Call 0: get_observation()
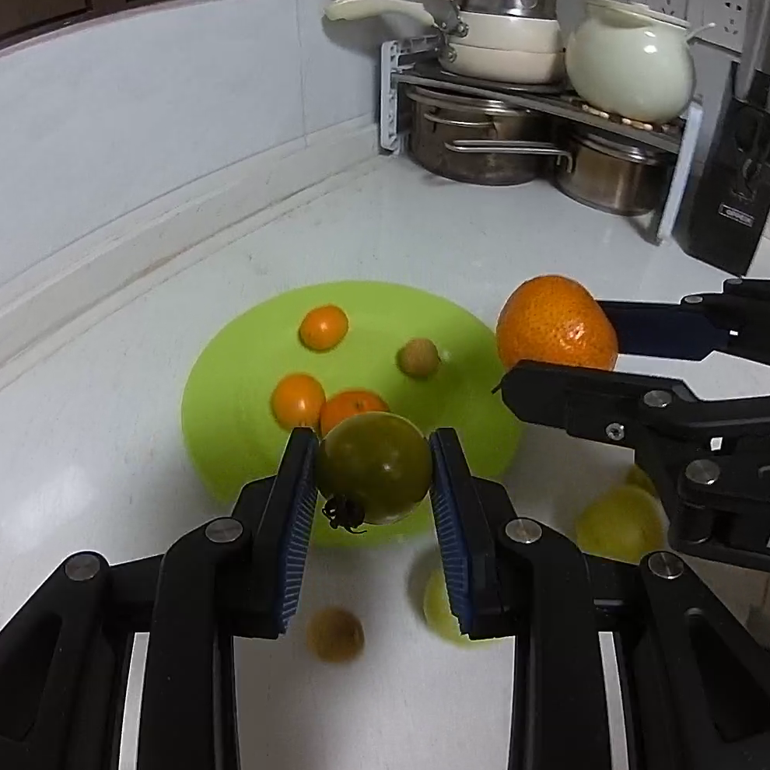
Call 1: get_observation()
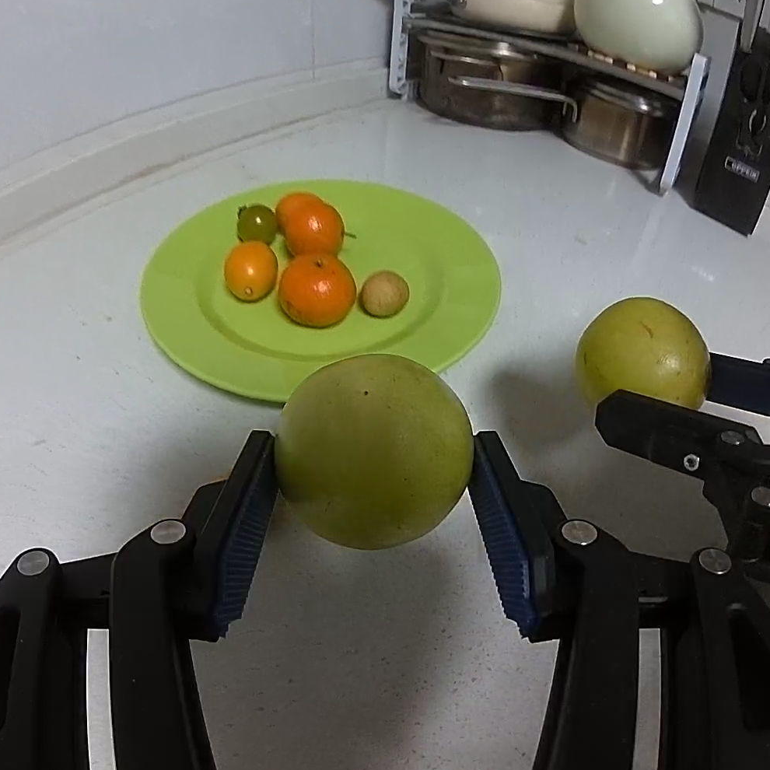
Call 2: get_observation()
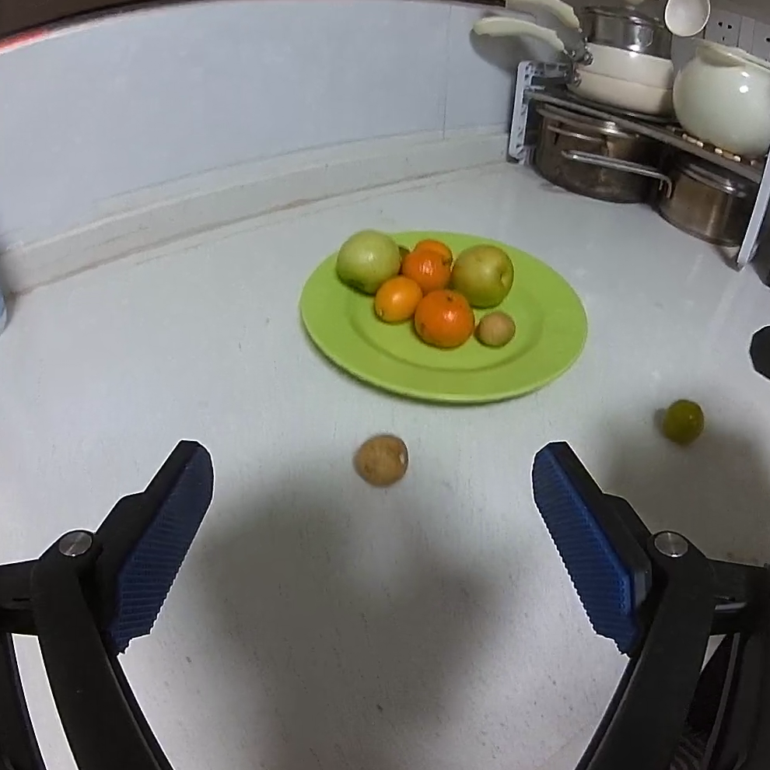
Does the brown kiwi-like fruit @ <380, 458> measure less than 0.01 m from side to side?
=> nope
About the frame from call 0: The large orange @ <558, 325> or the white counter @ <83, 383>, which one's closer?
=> large orange
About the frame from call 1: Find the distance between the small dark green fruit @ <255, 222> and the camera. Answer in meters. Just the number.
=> 0.311
